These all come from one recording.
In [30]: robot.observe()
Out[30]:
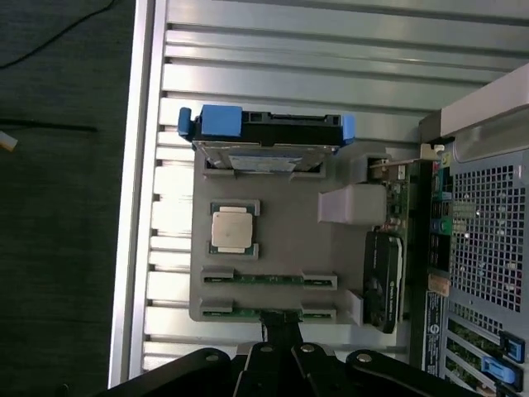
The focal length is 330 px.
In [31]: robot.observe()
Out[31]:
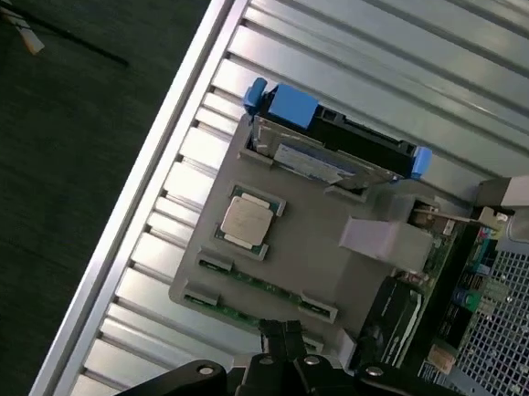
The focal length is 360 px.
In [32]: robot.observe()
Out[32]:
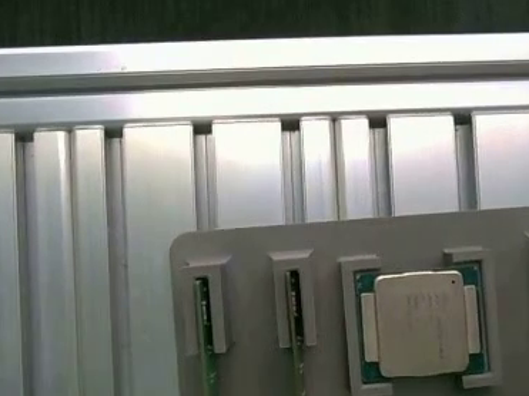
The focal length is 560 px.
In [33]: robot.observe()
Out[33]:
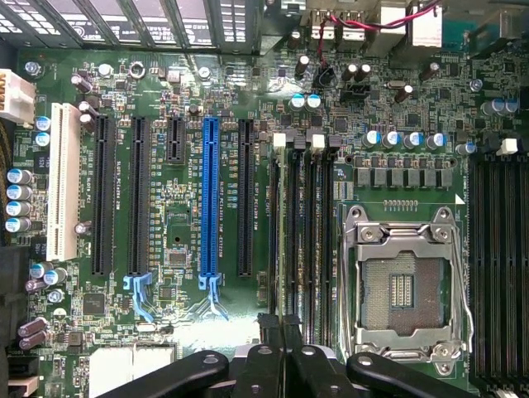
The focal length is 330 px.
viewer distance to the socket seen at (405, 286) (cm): 19.7
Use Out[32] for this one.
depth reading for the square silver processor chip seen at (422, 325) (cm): 22.7
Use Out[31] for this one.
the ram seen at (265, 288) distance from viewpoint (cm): 35.0
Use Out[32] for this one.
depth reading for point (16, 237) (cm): 25.6
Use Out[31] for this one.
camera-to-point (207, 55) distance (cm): 38.5
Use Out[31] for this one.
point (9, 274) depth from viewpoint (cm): 118.2
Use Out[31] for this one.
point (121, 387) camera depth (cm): 36.5
